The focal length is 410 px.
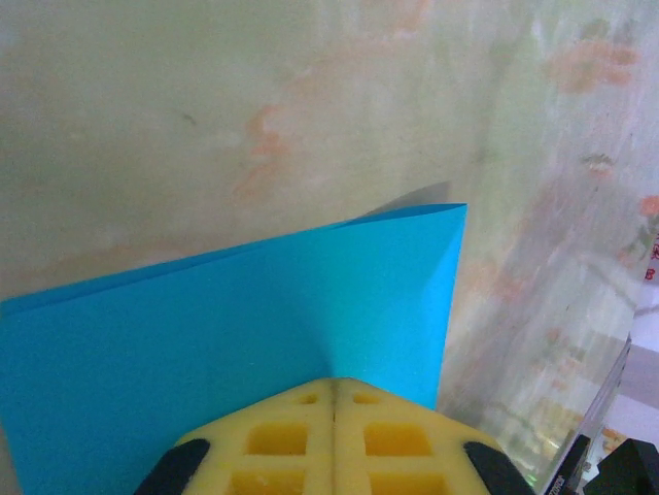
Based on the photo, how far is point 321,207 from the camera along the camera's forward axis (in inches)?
3.08

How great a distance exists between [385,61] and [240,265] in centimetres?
5.0

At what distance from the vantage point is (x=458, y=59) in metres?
0.098

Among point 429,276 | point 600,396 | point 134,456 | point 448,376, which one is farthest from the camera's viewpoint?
point 600,396

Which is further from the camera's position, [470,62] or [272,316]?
[470,62]

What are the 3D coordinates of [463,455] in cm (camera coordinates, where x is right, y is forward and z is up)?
(2.0, 6.0, -3.1)

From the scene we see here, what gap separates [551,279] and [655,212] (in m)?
0.326

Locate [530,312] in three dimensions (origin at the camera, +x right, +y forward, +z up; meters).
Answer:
(0.097, 0.193, -0.032)

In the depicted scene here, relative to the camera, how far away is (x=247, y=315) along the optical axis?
71mm

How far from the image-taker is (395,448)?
7.3 cm

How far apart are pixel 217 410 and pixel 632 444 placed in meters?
0.159

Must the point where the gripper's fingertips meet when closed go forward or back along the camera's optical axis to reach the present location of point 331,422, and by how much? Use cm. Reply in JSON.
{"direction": "back", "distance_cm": 2.5}

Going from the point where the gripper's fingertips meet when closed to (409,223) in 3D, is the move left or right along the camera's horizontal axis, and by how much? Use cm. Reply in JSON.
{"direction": "right", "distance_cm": 1.8}

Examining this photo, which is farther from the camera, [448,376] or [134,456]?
[448,376]

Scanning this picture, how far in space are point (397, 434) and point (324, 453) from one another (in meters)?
0.017

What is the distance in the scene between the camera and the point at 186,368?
0.065m

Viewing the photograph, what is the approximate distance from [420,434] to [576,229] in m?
0.190

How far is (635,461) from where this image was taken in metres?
0.145

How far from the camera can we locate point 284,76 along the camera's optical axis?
0.065 meters

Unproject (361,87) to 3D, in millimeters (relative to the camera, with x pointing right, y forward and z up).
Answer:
(6, 78, 31)

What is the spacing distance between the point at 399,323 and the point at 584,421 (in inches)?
17.56

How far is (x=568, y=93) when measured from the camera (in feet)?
0.515

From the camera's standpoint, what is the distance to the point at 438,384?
129 millimetres

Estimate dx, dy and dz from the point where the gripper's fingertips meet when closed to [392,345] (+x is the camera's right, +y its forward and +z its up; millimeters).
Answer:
(15, 10, 4)

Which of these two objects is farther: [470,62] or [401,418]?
[470,62]

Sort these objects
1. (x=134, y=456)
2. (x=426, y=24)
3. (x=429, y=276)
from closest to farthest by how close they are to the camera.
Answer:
(x=134, y=456), (x=426, y=24), (x=429, y=276)

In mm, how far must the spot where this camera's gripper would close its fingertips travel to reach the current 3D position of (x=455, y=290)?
54
